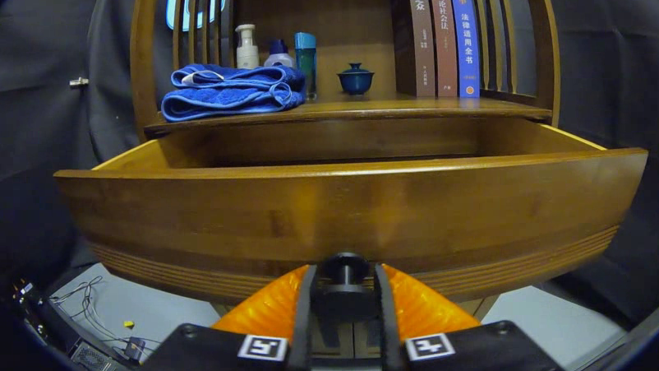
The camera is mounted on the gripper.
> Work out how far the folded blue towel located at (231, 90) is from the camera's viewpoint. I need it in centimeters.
About 28.8 centimetres from the camera.
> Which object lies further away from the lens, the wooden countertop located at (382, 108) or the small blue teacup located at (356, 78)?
The small blue teacup, by depth.
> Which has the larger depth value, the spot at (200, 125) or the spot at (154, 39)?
The spot at (154, 39), it's more distant.
